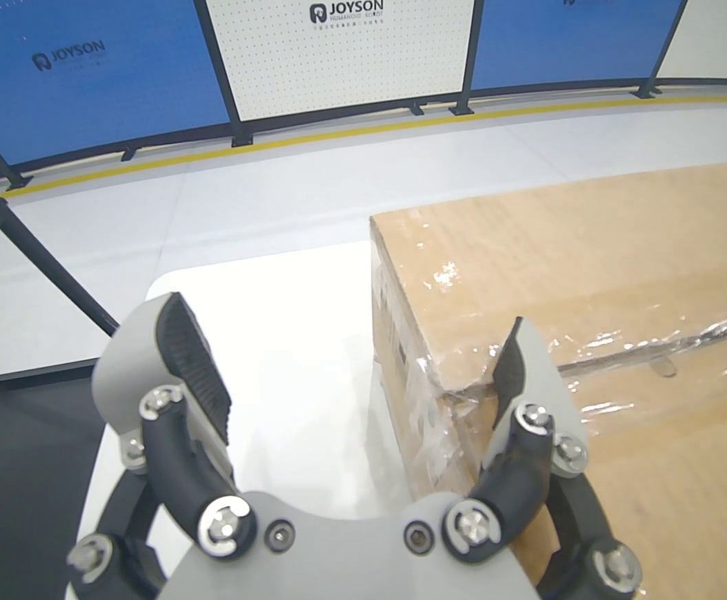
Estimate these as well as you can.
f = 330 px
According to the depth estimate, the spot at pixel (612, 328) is 0.13 meters from the camera.
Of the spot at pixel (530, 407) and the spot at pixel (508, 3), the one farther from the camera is the spot at pixel (508, 3).
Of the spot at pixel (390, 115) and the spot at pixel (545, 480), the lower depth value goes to the spot at pixel (545, 480).
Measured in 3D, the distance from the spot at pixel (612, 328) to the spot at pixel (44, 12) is 2.52 meters.
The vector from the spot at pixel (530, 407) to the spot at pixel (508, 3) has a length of 2.60 meters.
